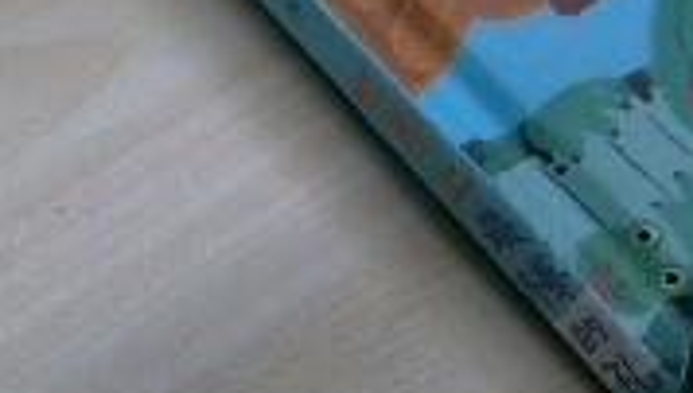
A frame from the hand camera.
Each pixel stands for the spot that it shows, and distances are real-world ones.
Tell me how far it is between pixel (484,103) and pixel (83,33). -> 61 millimetres
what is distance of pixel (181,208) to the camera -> 116 millimetres
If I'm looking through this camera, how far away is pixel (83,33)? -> 130 millimetres
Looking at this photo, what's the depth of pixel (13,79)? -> 122 millimetres
